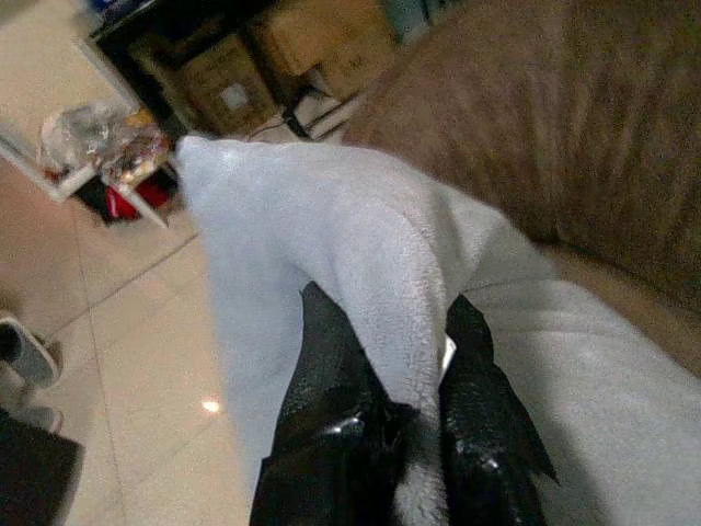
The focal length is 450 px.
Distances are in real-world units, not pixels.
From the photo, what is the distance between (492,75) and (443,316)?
0.554 meters

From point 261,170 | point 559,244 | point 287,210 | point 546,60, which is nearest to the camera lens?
point 287,210

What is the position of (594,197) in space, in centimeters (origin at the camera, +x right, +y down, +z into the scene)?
(29.2, -7.4, 53.6)

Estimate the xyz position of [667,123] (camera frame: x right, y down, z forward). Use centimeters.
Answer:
(31.5, -13.6, 44.4)

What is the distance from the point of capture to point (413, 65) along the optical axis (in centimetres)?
57.8

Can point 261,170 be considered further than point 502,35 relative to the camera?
No

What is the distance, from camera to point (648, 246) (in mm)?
510

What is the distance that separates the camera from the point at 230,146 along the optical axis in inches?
5.87

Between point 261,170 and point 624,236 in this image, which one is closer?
point 261,170

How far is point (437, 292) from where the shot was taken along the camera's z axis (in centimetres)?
6.1

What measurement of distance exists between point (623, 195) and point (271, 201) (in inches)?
20.28

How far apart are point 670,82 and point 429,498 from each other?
52.2 cm

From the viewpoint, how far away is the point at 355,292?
6.4 cm

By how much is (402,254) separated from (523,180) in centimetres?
57.5

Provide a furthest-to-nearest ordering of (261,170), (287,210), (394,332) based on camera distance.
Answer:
(261,170) > (287,210) > (394,332)

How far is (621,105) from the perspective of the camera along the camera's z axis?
0.471 meters

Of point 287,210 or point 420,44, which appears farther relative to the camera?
point 420,44

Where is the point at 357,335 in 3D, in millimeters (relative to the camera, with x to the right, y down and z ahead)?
(1, 11, 62)

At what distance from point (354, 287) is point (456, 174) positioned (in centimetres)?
57.3

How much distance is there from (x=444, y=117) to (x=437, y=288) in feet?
1.823

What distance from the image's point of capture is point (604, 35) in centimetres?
46.6

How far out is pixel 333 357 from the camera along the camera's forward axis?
0.201ft

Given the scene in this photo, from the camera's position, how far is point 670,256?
0.494 metres
